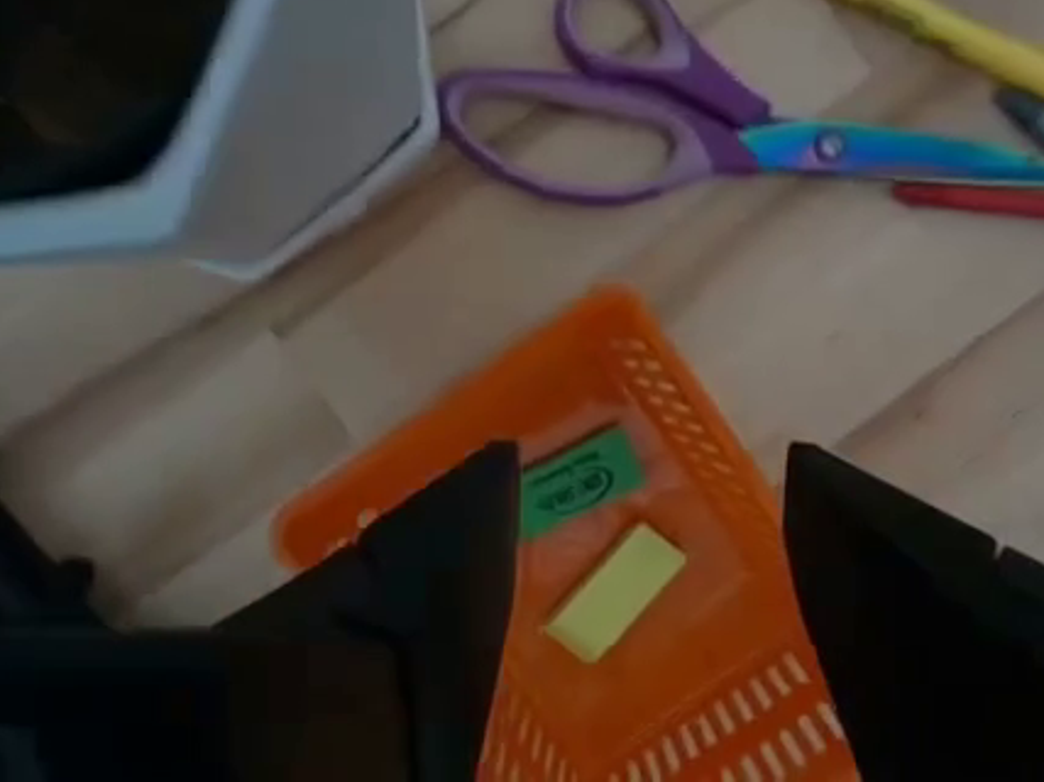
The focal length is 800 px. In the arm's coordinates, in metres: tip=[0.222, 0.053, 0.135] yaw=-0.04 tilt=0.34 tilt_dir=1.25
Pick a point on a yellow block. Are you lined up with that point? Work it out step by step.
Yellow block: at (619, 592)
Spot straight below the gripper: (576, 397)
Error right in the picture: about 0.014 m
Error up in the picture: about -0.063 m
Picture right, in the arm's axes = (cos(yaw), sin(yaw)) = (cos(-0.04), sin(-0.04)) = (0.999, -0.040)
Picture up, in the arm's axes = (-sin(yaw), cos(yaw)) = (0.040, 0.999)
Move = error right * picture right + error up * picture up = 0.014 * (0.999, -0.040) + (-0.063) * (0.040, 0.999) = (0.011, -0.063) m
Target = tip + move = (0.222, 0.053) + (0.011, -0.063) = (0.233, -0.010) m
Length of the move = sqrt(0.011^2 + (-0.063)^2) = 0.064 m
Lined up (within 0.02 m)? 0.064 >= 0.02, so no
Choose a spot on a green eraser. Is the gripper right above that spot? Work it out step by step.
Green eraser: at (580, 485)
Spot straight below the gripper: (576, 397)
Error right in the picture: about 0.000 m
Error up in the picture: about -0.028 m
Picture right, in the arm's axes = (cos(yaw), sin(yaw)) = (cos(-0.04), sin(-0.04)) = (0.999, -0.040)
Picture up, in the arm's axes = (-sin(yaw), cos(yaw)) = (0.040, 0.999)
Move = error right * picture right + error up * picture up = 0.000 * (0.999, -0.040) + (-0.028) * (0.040, 0.999) = (-0.001, -0.028) m
Target = tip + move = (0.222, 0.053) + (-0.001, -0.028) = (0.221, 0.025) m
Length of the move = sqrt((-0.001)^2 + (-0.028)^2) = 0.028 m
Lined up (within 0.02 m)? 0.028 >= 0.02, so no
